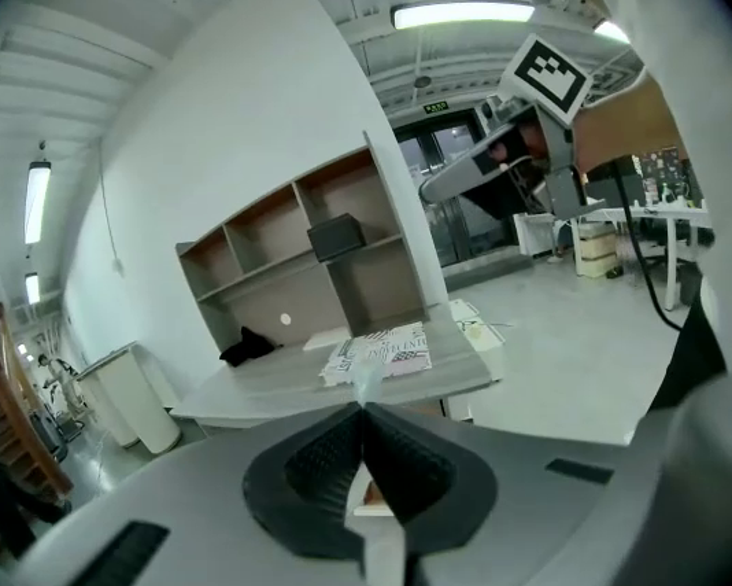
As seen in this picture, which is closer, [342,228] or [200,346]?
[342,228]

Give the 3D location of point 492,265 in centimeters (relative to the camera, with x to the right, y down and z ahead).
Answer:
(204.6, -44.8, 304.5)

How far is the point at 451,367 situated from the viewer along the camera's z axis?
39.2cm

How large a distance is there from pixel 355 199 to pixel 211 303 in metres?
0.791

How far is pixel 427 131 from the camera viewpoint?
109.59 inches

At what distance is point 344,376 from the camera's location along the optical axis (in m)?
0.455

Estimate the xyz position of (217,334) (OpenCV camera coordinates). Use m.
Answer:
(-0.685, 0.188, 0.814)

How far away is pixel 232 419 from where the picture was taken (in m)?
0.441

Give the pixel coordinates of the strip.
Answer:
(365,379)

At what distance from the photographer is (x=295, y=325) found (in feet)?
2.864

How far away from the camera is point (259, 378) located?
0.639 meters

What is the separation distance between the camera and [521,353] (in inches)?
48.30

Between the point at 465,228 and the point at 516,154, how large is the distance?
3.575 metres

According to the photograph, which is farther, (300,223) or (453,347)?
(300,223)

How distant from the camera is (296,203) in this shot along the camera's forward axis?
2.380 feet

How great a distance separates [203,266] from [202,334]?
1.452 ft

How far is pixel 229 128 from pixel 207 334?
1.060 m

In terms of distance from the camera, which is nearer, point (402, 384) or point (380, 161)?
point (402, 384)
